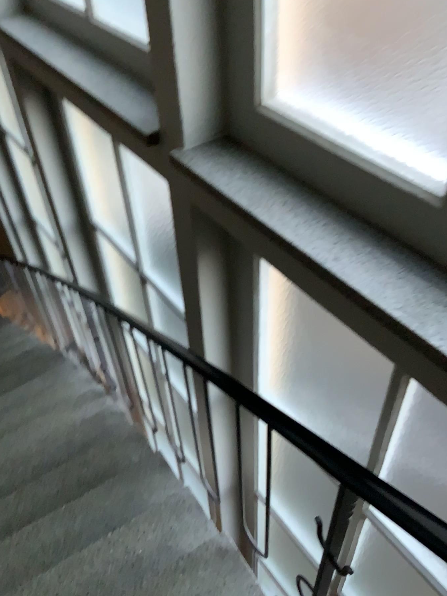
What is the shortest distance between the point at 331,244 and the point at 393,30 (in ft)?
1.42

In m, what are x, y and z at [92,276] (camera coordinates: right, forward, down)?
(-0.89, 3.64, -0.15)

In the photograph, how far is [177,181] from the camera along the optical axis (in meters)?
1.71

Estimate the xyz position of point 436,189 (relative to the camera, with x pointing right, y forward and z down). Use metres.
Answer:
(0.43, 1.07, -0.22)

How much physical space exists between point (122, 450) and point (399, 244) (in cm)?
198

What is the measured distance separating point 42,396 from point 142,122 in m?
2.51

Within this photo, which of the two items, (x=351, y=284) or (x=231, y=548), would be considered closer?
(x=351, y=284)

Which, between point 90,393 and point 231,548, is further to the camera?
point 90,393

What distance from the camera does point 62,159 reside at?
306 centimetres

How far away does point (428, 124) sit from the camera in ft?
3.45

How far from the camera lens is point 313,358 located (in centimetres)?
182

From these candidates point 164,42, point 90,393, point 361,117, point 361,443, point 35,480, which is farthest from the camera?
point 90,393

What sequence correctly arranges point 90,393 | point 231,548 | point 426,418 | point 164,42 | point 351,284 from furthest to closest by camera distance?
point 90,393 > point 231,548 > point 426,418 > point 164,42 > point 351,284

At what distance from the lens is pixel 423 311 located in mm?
1024

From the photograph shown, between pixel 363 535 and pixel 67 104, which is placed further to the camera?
pixel 67 104

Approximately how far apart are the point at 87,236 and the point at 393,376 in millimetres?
2521

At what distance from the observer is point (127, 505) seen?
7.44 ft

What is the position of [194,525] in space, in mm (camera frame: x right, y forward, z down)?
(-112, 2061, 880)

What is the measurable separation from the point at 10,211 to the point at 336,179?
4104mm

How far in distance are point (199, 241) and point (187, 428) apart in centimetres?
91

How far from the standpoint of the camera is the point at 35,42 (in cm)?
230

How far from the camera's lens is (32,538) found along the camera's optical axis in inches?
89.6

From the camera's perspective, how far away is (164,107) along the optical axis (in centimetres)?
156
